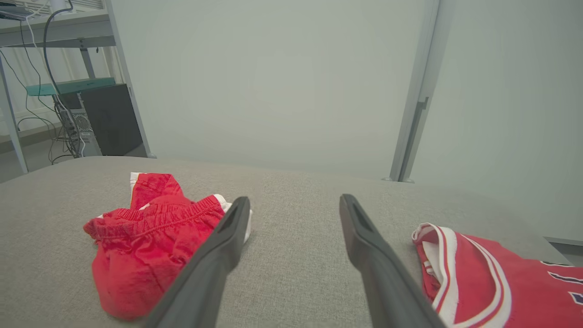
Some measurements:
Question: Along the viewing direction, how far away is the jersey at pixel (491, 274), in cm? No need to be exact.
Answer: 20 centimeters

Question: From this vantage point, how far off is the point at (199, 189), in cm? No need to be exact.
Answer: 40 centimeters

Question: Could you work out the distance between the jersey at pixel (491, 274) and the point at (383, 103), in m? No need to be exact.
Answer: 0.57 meters

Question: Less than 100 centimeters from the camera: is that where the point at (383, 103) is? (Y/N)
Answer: Y

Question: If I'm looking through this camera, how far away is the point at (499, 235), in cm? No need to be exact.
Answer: 32 centimeters

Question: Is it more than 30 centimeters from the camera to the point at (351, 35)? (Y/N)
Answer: Y

